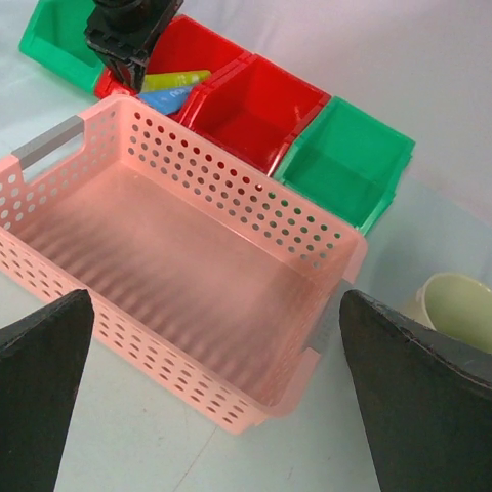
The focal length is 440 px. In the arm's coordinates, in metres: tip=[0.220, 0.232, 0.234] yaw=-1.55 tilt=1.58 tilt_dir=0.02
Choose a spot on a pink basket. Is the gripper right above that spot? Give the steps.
Pink basket: pixel (207, 256)
Going straight down, the gripper lands at: (153, 467)
Offset right in the image ≈ 0.038 m
Offset up in the image ≈ 0.200 m
Image right, in the arm's axes = (cos(yaw), sin(yaw)) = (cos(-1.55), sin(-1.55)) = (0.021, -1.000)
Image up, in the arm's axes = (-sin(yaw), cos(yaw)) = (1.000, 0.021)
Move = offset right × image right + offset up × image up = 0.038 × (0.021, -1.000) + 0.200 × (1.000, 0.021) = (0.201, -0.034) m
Goal = tip + move = (0.220, 0.232) + (0.201, -0.034) = (0.421, 0.198) m
Distance to move = √(0.201² + (-0.034)²) = 0.204 m
Lined up (within 0.02 m)? 0.204 ≥ 0.02, so no
